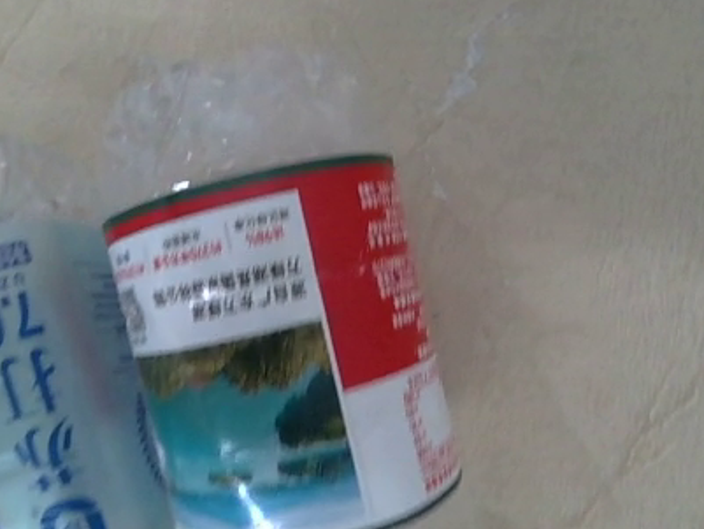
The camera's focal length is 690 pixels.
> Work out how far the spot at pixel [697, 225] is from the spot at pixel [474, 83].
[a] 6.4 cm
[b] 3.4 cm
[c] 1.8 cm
a
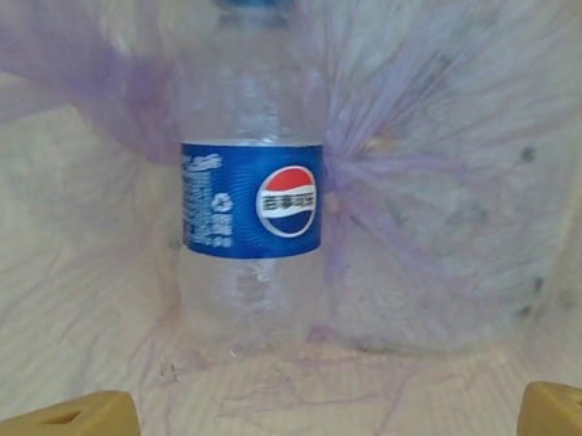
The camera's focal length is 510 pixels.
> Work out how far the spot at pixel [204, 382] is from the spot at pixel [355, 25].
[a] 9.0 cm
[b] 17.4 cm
b
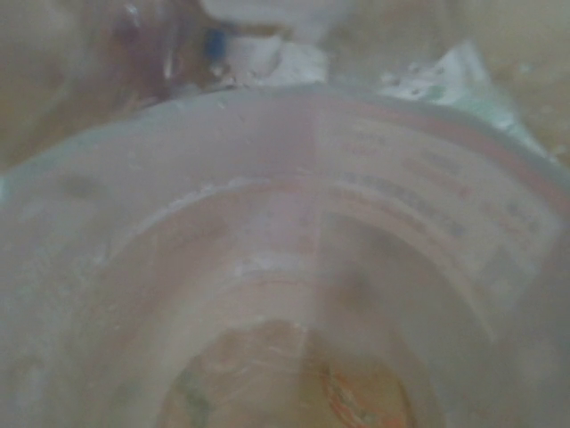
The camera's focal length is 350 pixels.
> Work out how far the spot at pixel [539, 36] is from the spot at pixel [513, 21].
2.1 cm
